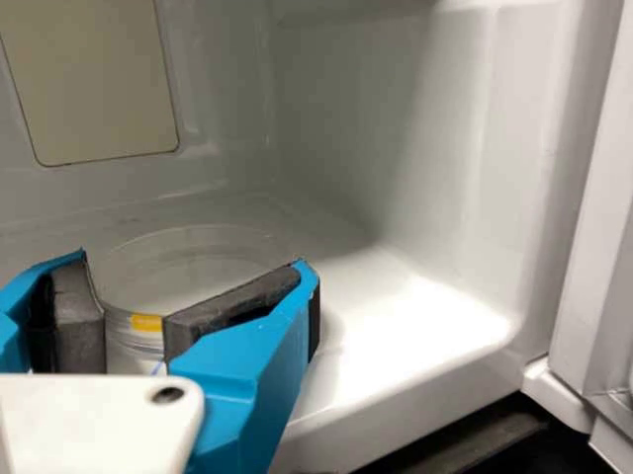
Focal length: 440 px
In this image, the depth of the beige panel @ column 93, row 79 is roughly 0.332 m.
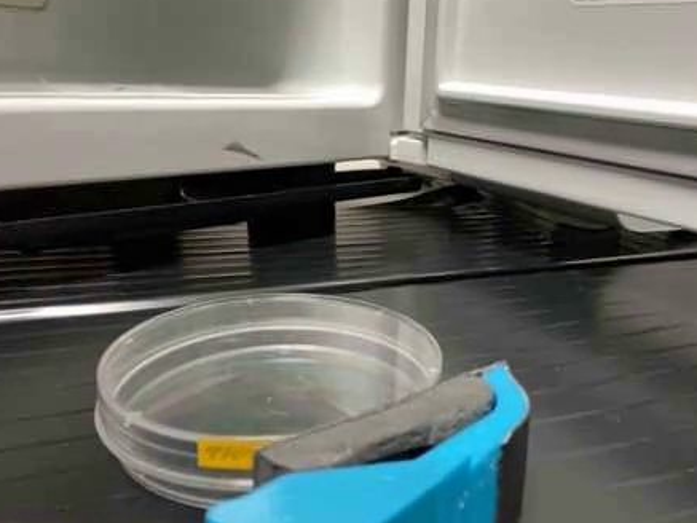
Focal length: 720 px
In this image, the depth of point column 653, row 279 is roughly 0.337 m.
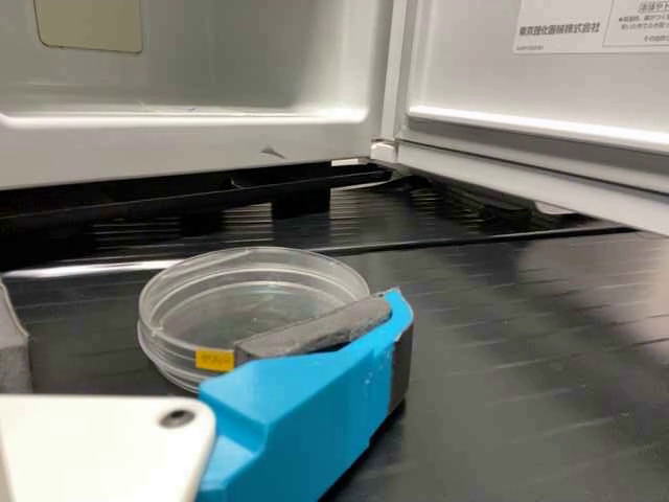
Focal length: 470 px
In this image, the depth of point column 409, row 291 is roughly 0.247 m.
